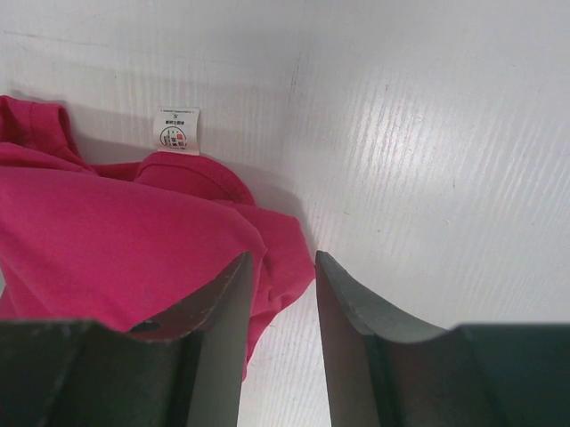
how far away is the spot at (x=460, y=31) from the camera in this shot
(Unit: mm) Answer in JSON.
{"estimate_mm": 172}
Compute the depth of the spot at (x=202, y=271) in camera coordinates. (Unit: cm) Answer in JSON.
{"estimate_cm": 17.1}
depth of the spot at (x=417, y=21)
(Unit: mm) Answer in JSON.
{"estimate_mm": 172}
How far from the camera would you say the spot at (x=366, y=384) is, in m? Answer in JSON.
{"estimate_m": 0.060}
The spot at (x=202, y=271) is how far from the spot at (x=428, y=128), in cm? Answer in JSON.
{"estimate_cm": 14.4}
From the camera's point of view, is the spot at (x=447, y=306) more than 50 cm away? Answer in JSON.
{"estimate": false}
